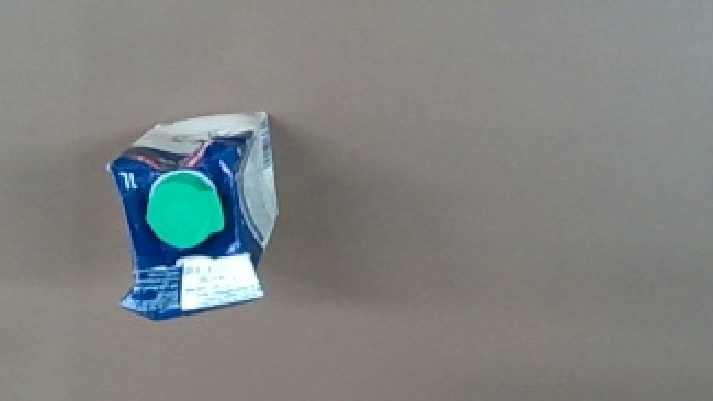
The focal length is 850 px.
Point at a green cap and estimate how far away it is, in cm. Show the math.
Location: (183, 211)
Edge pixels: (166, 173), (200, 242)
Span in pixels = sqrt((200 - 166)^2 + (242 - 173)^2) = 77 px
True span: about 3.6 cm
Depth = focal length * true span / span in pixels = 850 * 3.6 / 77 = 39.7 cm
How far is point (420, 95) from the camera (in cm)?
55.2
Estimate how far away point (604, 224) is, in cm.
57.1
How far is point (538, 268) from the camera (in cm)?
58.0
